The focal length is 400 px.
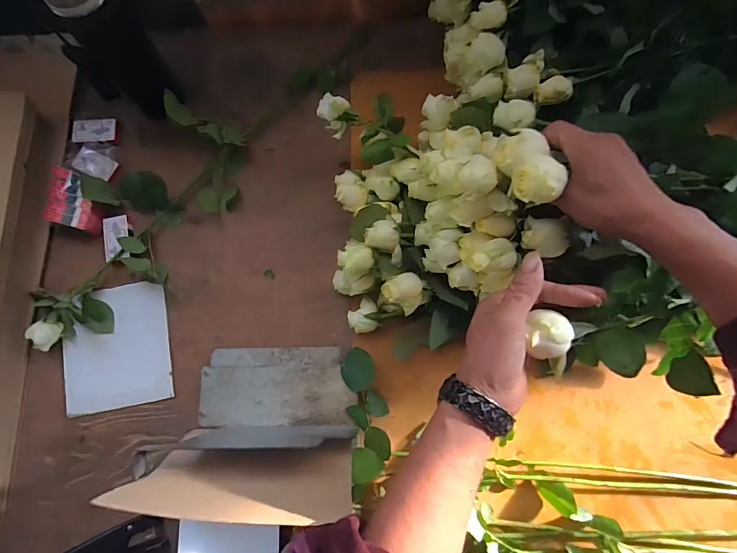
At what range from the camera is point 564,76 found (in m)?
0.534

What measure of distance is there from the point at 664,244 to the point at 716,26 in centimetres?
40.2

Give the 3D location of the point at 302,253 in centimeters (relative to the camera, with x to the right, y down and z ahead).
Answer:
(-10.5, -3.7, 61.9)

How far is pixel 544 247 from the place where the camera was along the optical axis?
0.421 metres

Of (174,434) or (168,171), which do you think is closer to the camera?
(174,434)

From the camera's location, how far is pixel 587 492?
1.779 ft

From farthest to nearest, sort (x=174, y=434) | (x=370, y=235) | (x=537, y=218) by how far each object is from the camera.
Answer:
(x=174, y=434), (x=370, y=235), (x=537, y=218)

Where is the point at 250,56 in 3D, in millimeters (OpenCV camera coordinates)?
(-197, -364, 649)

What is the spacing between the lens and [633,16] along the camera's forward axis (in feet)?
1.729

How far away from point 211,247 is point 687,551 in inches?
29.95

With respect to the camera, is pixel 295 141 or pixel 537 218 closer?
pixel 537 218

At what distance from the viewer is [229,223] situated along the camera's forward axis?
619mm

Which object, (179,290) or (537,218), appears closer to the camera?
(537,218)

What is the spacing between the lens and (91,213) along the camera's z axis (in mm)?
584

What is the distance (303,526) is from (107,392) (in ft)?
1.308

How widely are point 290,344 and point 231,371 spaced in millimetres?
88

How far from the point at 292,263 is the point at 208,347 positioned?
17.2 centimetres

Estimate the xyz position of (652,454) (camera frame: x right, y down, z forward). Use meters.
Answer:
(0.383, 0.241, 0.565)

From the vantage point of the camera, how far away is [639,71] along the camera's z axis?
0.528 m

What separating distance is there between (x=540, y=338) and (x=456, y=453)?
0.380ft

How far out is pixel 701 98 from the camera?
40.5 cm

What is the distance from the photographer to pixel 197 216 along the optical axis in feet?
2.024

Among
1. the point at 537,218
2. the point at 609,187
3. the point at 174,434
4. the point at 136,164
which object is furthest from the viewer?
the point at 136,164
